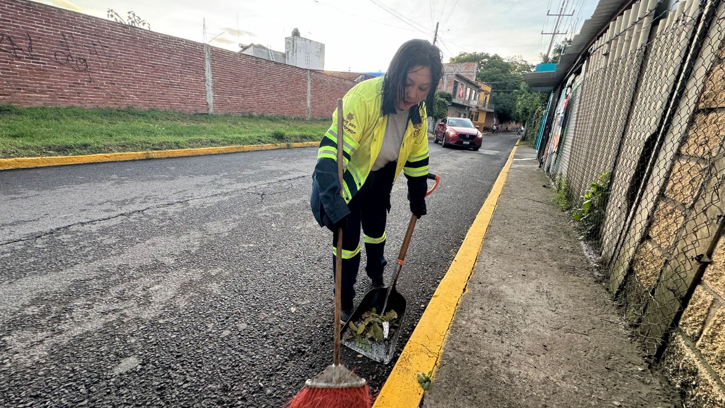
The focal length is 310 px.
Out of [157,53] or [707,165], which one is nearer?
[707,165]

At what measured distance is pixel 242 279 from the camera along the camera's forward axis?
2334 millimetres

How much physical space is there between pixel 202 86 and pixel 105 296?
11446 millimetres

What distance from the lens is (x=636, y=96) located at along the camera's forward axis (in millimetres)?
2900

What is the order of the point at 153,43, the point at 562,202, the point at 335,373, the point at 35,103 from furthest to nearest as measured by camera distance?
the point at 153,43, the point at 35,103, the point at 562,202, the point at 335,373

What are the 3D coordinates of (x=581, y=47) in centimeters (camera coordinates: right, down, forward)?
(438, -312, 617)

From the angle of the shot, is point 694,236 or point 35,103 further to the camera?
point 35,103

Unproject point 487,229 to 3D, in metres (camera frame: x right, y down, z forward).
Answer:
(1.42, 0.28, 3.48)

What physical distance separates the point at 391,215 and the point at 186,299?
258 centimetres

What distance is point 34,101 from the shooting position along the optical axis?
307 inches

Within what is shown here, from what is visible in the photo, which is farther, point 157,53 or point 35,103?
point 157,53

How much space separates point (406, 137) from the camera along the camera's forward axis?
181 centimetres

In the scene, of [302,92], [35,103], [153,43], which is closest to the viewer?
[35,103]

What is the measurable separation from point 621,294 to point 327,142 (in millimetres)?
2275

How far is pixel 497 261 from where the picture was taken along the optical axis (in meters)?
2.69

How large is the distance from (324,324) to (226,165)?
5318 mm

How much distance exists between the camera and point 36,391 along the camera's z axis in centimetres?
136

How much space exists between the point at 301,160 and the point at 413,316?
6.07 m

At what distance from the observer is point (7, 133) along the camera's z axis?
5.81m

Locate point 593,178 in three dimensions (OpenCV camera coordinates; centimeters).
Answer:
(271, -30, 362)

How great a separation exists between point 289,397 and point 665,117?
2.95 m

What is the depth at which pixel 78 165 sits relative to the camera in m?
5.34

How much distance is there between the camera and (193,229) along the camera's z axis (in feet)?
10.3
